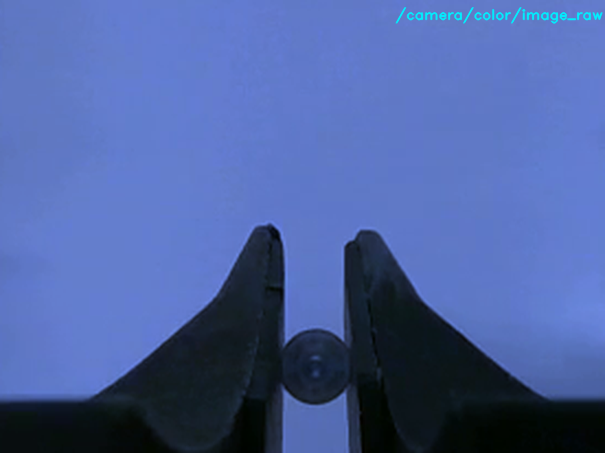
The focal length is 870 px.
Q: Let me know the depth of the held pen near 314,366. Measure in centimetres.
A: 11.8 centimetres
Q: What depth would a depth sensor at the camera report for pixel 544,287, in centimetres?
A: 40.9 centimetres
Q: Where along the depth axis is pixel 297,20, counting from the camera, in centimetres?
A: 49.0 centimetres
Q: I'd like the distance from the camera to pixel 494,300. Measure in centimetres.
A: 41.7 centimetres
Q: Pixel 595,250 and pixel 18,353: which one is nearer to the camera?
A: pixel 595,250
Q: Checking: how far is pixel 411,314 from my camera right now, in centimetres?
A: 10.6 centimetres
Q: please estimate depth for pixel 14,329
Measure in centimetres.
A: 53.1 centimetres
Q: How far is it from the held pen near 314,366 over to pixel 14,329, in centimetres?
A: 45.0 centimetres
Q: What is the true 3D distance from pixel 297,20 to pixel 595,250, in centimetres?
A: 21.0 centimetres
